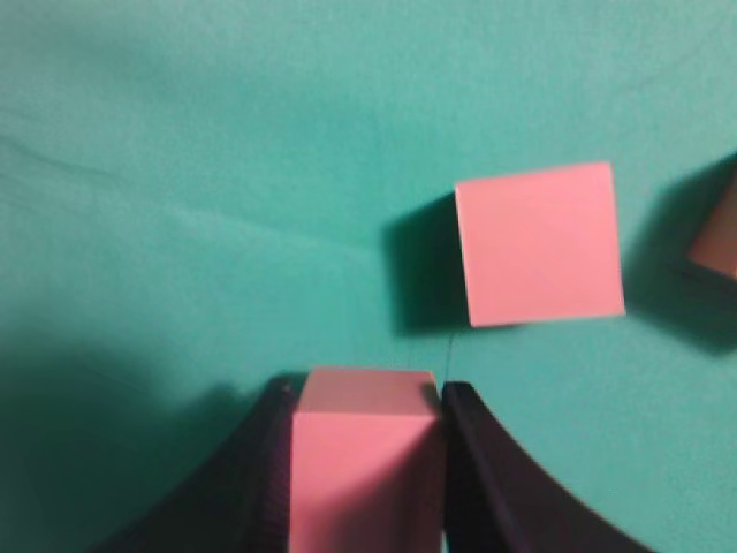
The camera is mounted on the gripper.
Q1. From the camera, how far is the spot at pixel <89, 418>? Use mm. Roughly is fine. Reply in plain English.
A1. 180 mm, roughly.

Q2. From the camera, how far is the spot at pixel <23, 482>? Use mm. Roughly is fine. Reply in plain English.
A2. 187 mm, roughly.

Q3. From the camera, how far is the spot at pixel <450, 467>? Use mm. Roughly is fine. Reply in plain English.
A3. 106 mm, roughly.

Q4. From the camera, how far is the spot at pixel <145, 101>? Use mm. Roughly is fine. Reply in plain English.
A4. 165 mm, roughly.

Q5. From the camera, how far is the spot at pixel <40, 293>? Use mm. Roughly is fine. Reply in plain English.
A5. 179 mm, roughly.

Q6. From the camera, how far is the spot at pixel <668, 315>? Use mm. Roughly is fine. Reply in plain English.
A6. 141 mm, roughly.

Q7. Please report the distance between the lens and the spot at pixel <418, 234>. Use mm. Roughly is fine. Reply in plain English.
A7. Somewhere near 152 mm.

